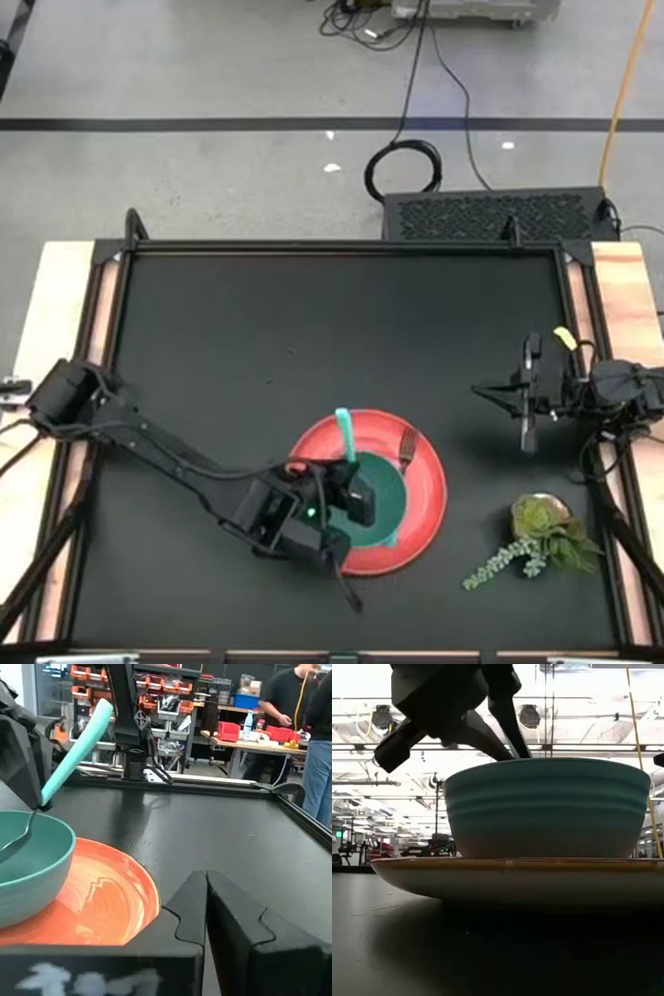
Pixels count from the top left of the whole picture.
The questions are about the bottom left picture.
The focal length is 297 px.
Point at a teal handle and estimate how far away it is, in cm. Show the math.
Pixel: (81, 743)
Edge pixels: (44, 804), (110, 704)
Size in the image = √((110 − 44)² + (804 − 704)²) = 120 px
True size ≈ 11.0 cm
Depth = focal length × true size ÷ size in the image = 297 × 11.0 ÷ 120 = 27.2 cm
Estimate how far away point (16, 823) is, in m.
0.330
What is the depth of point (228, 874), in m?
0.417
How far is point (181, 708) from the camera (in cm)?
195.2
